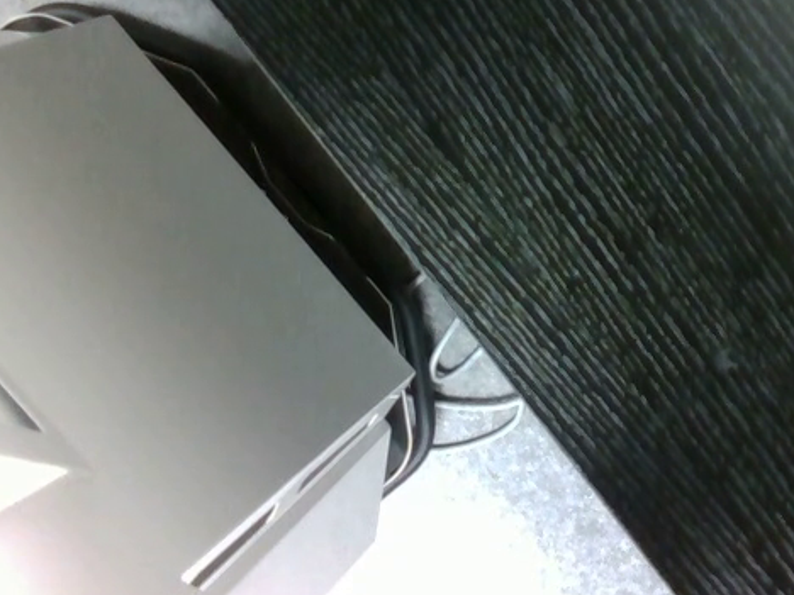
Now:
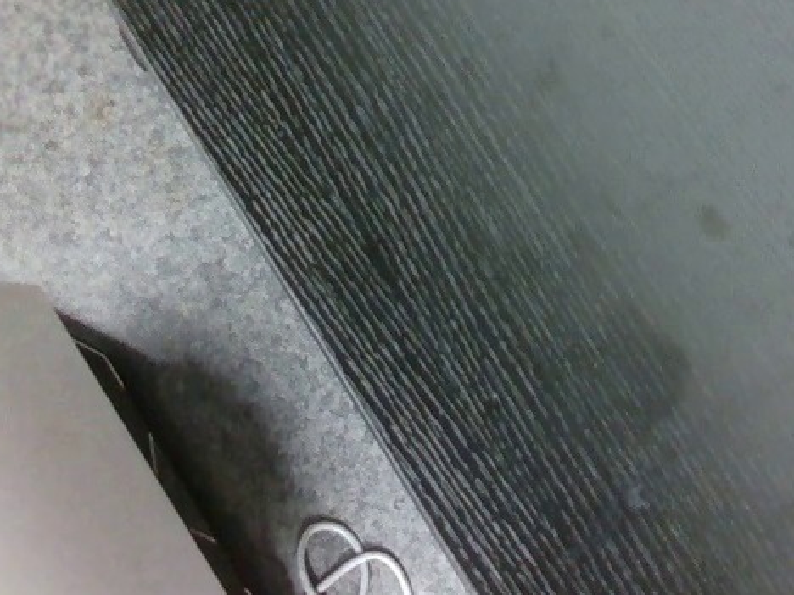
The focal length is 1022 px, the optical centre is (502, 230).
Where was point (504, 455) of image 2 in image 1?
[590, 330]
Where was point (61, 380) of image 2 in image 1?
[157, 115]
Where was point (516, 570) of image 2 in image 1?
[608, 437]
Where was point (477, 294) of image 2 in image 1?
[549, 166]
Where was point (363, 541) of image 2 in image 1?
hidden
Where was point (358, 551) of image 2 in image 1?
hidden
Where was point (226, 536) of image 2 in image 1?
[341, 226]
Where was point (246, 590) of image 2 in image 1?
[368, 276]
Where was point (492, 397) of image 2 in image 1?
[573, 274]
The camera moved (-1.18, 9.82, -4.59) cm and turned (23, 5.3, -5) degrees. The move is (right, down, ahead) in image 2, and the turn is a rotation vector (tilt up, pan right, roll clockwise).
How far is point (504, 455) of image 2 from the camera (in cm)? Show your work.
Match in image 1: (590, 330)
Lens distortion: small
Without the rotation = (590, 330) rotated by (-23, -5.3, 5) degrees = (469, 790)
Parallax in y = 790 - 455 = 335 px
Pixels from centre = 790 - 230 = 560 px
Depth = (focal length · move down - pixels from centre · move ahead) / parallax = (1022 · 9.82 - 560 · (-4.59)) / 335 = (10036.04 - (-2570.4)) / 335 = 12606.44 / 335 = 37.6 cm
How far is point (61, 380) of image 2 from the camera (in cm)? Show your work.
Match in image 1: (157, 115)
Lens distortion: small
Without the rotation = (157, 115) rotated by (-23, -5.3, 5) degrees = (28, 500)
Parallax in y = 500 - 380 = 120 px
Pixels from centre = 500 - 230 = 270 px
Depth = (focal length · move down - pixels from centre · move ahead) / parallax = (1022 · 9.82 - 270 · (-4.59)) / 120 = (10036.04 - (-1239.3)) / 120 = 11275.34 / 120 = 94.0 cm
